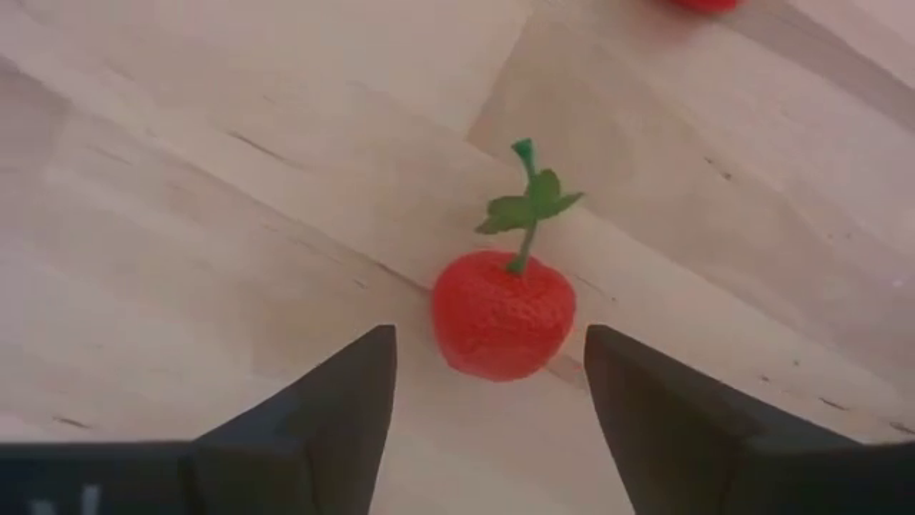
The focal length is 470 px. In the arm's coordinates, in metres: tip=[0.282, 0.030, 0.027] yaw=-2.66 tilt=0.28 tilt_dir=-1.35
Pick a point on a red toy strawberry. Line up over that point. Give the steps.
Red toy strawberry: pixel (503, 299)
Where the gripper would land: (488, 323)
Offset right in the picture ≈ 0.005 m
Offset up in the picture ≈ 0.007 m
Picture right, in the arm's axes = (cos(yaw), sin(yaw)) = (cos(-2.66), sin(-2.66)) = (-0.886, -0.463)
Picture up, in the arm's axes = (-sin(yaw), cos(yaw)) = (0.463, -0.886)
Move = offset right × picture right + offset up × picture up = 0.005 × (-0.886, -0.463) + 0.007 × (0.463, -0.886) = (-0.001, -0.009) m
Target = tip + move = (0.282, 0.030) + (-0.001, -0.009) = (0.281, 0.021) m
Length of the move = √((-0.001)² + (-0.009)²) = 0.009 m
Already lined up (within 0.02 m)? 0.009 < 0.02, so yes
